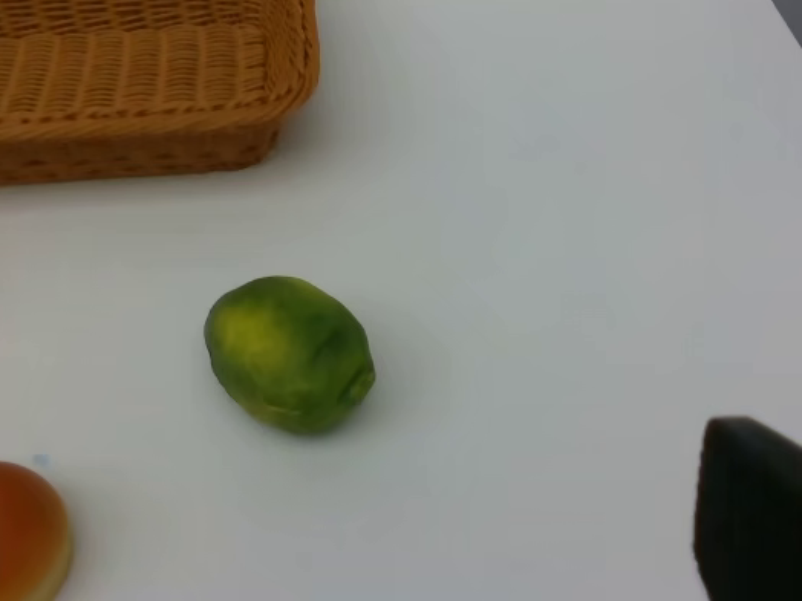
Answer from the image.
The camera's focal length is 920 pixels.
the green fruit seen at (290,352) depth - 38.6 cm
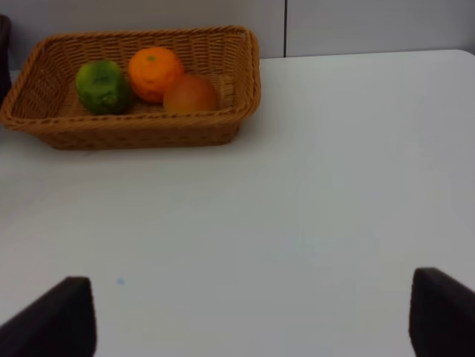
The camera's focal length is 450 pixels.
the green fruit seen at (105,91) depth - 53.8 cm
